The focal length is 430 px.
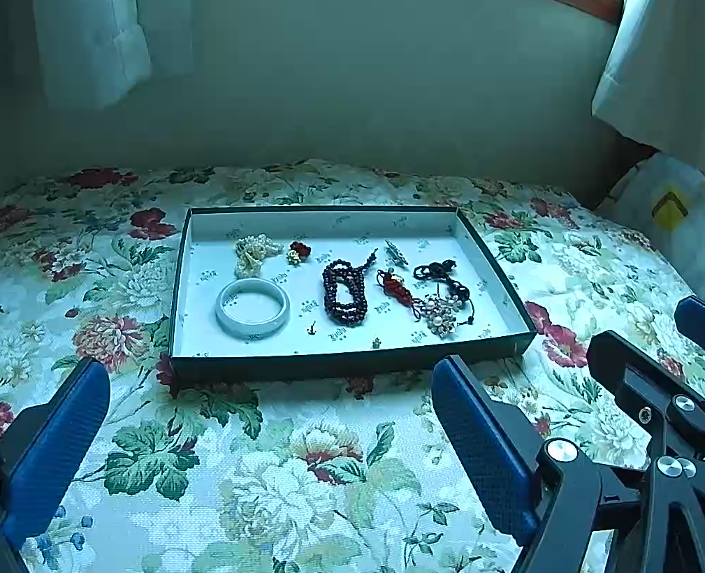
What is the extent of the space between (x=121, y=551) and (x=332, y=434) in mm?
180

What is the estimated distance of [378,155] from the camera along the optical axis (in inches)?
28.49

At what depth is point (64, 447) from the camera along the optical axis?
82 mm

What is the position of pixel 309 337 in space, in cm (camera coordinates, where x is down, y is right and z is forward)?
(4.7, -3.8, 38.7)

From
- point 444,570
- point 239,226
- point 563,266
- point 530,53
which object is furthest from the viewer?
point 530,53

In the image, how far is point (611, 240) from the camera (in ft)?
2.019

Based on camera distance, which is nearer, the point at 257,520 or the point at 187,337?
the point at 257,520

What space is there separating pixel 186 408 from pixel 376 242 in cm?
29.4

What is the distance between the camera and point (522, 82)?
69.1 cm

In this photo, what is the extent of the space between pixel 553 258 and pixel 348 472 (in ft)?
1.350

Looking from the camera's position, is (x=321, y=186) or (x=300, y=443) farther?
(x=321, y=186)

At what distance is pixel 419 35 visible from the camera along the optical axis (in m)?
0.607

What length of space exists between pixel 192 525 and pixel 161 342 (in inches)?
6.73

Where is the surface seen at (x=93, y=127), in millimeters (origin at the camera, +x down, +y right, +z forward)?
(-250, -402, 556)

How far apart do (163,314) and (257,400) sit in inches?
5.15

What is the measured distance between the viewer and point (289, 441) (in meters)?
0.310

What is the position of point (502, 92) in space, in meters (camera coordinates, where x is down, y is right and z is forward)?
(-0.340, 0.287, 0.697)

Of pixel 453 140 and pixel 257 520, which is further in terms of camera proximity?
pixel 453 140

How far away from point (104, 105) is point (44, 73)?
0.294 feet

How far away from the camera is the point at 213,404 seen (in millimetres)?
321

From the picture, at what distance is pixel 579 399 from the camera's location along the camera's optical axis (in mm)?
377

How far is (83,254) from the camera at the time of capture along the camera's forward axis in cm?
41.7

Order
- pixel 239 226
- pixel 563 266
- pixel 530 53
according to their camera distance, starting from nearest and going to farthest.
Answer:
pixel 239 226
pixel 563 266
pixel 530 53
